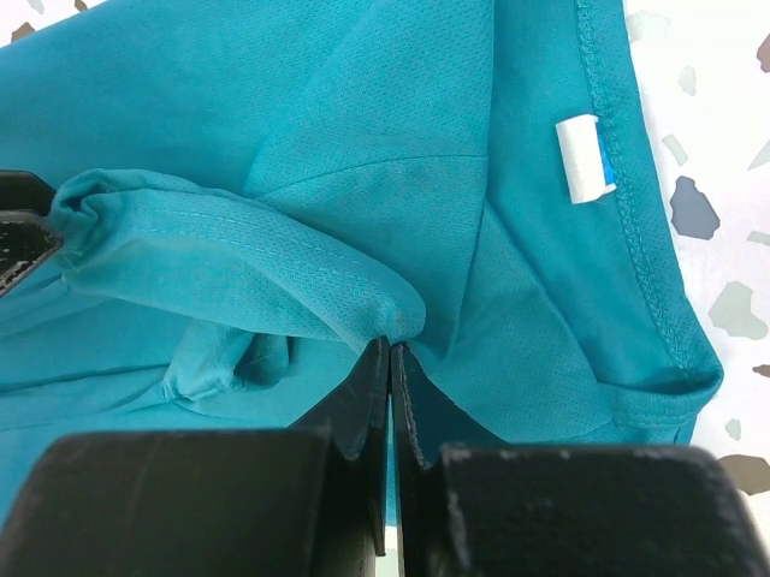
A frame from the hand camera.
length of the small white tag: 1.0 inches
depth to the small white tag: 5.6 inches
